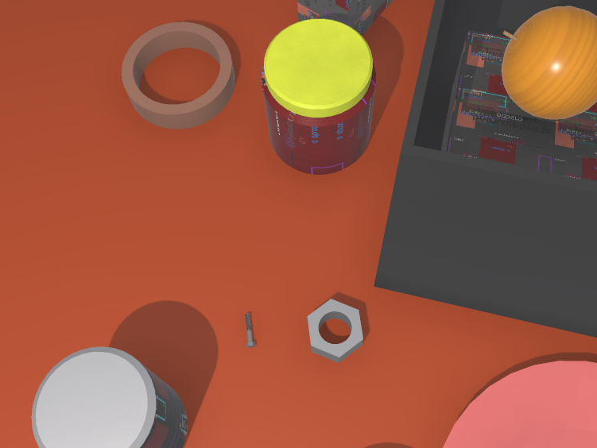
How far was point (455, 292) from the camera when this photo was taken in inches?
20.33

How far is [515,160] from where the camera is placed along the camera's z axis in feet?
1.567

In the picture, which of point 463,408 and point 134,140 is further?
point 134,140

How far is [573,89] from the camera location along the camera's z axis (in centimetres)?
45.3

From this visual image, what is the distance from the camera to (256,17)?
65.5 centimetres

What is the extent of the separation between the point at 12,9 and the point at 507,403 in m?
0.561

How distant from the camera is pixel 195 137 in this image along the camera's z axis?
1.995 feet

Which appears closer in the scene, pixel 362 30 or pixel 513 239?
pixel 513 239

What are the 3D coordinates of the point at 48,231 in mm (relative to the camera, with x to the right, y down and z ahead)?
(-205, 6, 579)

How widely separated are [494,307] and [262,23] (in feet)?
1.086

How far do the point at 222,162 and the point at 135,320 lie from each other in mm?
150

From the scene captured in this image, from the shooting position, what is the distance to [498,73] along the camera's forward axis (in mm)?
533

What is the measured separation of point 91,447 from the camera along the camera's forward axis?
40.6 cm

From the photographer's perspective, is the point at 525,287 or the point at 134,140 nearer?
the point at 525,287

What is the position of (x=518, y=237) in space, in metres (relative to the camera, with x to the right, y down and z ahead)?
(0.126, 0.007, 0.402)

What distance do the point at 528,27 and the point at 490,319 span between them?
21.5 centimetres

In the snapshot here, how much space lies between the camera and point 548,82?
45.4cm
